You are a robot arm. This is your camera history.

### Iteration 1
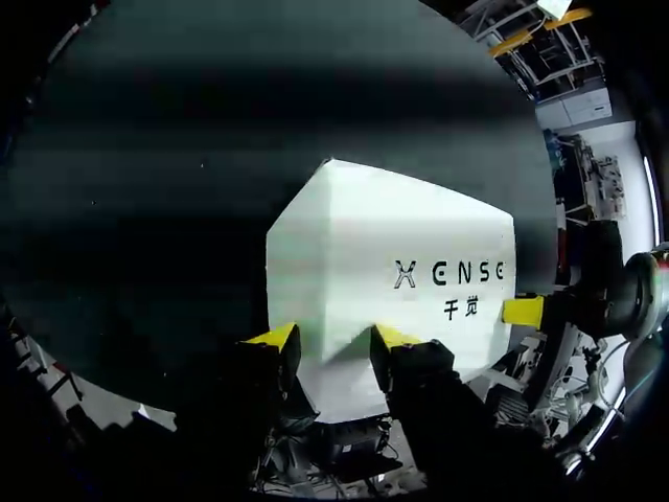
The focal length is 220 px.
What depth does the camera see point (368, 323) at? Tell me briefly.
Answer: Looks like 4.2 in.

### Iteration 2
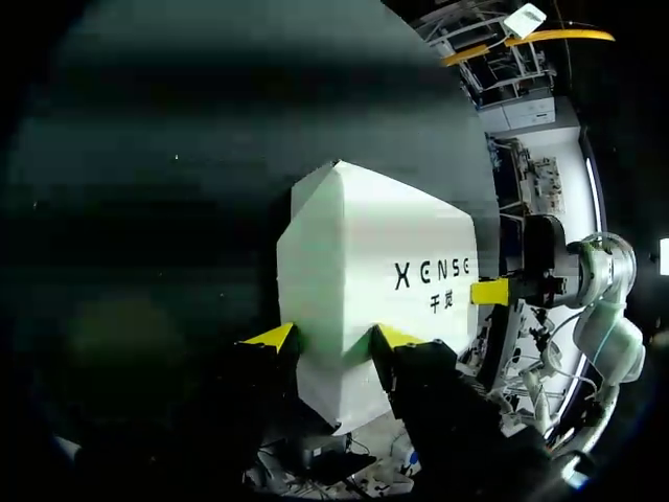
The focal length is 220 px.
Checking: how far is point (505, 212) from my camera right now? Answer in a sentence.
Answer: I'd say 129.4 in.
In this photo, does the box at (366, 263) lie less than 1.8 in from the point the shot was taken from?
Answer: no
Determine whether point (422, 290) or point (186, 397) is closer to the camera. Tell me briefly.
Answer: Point (186, 397), by the look of it.
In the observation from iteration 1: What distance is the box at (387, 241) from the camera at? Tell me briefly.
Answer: Estimated at 4.3 in.
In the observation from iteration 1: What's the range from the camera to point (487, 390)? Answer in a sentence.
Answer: Its depth is about 40.5 in.
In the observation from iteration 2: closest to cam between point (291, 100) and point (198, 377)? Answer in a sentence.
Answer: Point (198, 377) is nearer the lens.
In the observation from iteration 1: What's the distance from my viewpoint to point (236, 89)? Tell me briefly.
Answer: Estimated at 4.8 in.
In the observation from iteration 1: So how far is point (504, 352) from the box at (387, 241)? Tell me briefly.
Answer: Around 7.2 in, point to point.
